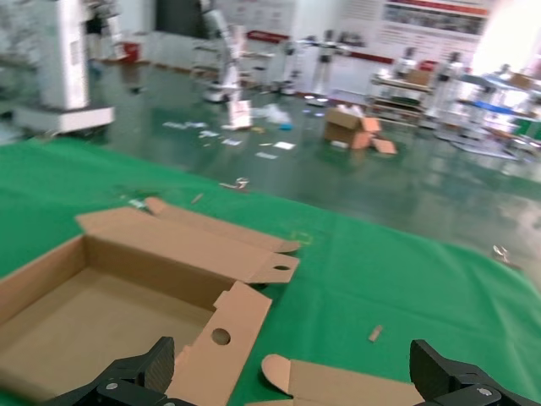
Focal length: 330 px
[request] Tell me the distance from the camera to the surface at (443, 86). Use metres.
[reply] 4.89
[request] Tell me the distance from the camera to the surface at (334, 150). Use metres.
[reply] 3.83
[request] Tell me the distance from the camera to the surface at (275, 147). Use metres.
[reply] 3.64
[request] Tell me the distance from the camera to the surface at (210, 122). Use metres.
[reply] 4.07
